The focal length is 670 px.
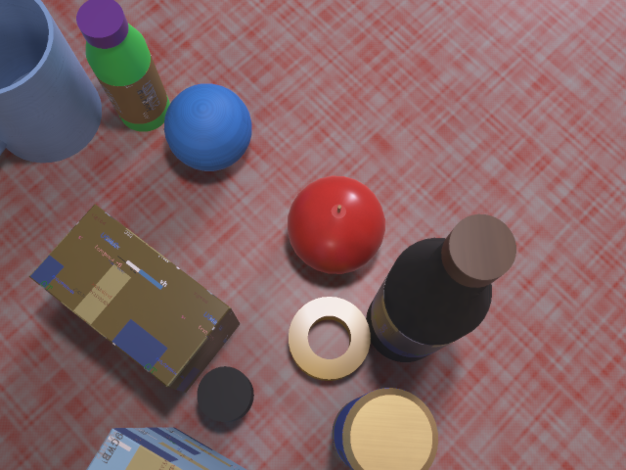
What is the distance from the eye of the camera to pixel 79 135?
20.99 inches

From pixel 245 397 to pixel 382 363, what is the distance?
0.353 feet

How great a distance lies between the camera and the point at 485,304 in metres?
0.366

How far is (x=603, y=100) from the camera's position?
57.2cm

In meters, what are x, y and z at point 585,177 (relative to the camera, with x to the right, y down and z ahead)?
(0.226, -0.048, 0.552)

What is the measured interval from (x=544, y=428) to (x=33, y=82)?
0.434m

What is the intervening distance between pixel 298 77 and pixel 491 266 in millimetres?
329

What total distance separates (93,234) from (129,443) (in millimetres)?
172

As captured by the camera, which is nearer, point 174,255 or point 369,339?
point 369,339

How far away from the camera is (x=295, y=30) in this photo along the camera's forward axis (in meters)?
0.584

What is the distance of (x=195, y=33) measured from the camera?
1.906 feet

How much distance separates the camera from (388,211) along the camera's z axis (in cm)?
54.0

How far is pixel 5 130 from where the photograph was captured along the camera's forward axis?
48.8cm

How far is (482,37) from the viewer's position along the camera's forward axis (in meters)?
0.586

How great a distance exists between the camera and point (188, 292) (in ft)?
1.457

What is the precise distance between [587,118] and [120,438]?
450 mm

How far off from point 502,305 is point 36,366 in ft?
1.164

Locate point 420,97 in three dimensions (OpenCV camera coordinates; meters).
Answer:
(0.091, -0.117, 0.569)

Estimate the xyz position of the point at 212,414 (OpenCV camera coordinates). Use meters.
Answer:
(-0.069, 0.124, 0.466)
